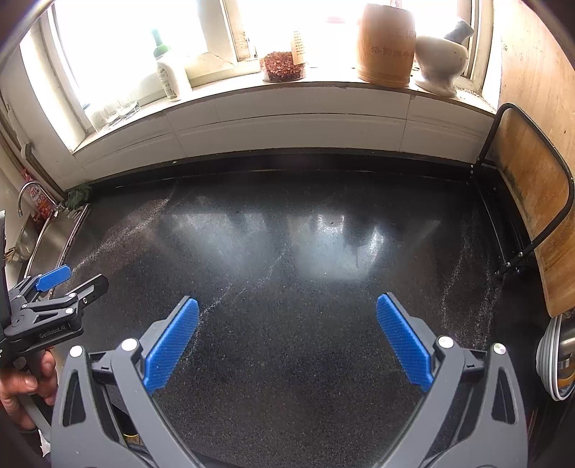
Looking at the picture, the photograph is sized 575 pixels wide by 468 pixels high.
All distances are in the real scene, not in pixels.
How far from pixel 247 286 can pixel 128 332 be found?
24.1 centimetres

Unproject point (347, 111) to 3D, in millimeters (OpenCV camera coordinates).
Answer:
(97, -207, 316)

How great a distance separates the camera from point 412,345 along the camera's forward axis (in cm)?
7.2

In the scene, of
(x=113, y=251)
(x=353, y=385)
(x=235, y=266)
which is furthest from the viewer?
(x=113, y=251)

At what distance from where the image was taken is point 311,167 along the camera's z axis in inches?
16.39

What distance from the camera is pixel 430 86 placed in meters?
0.245

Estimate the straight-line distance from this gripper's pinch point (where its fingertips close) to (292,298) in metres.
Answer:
0.170

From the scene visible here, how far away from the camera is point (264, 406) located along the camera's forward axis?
0.216m

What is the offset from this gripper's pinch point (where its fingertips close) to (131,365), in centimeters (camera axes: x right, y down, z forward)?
(-5.4, 0.7, -7.9)

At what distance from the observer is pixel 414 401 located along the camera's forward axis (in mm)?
189

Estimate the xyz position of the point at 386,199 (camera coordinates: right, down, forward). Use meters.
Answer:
(0.172, -0.064, 0.361)

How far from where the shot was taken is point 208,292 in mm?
309

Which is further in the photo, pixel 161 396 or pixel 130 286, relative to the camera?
pixel 130 286

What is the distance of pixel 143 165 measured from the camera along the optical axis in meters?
0.460

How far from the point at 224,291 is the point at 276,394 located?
0.163m

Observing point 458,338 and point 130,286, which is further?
point 130,286

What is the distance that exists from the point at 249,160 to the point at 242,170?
36 mm

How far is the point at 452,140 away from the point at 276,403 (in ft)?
1.708

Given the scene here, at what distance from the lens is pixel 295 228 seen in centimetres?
35.2

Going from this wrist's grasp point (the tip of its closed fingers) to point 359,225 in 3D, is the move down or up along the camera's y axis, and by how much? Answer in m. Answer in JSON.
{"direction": "up", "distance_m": 0.054}

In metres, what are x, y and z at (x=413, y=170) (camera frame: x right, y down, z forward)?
(0.247, -0.131, 0.376)

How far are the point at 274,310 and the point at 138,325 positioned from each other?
240 millimetres

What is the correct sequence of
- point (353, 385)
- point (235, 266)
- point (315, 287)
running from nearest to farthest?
1. point (353, 385)
2. point (315, 287)
3. point (235, 266)

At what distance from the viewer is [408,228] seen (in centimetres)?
32.5

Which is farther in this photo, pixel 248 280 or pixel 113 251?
pixel 113 251

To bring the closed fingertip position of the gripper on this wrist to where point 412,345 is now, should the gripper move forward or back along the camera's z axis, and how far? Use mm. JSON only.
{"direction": "back", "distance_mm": 58}

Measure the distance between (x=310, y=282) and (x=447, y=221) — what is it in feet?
0.888
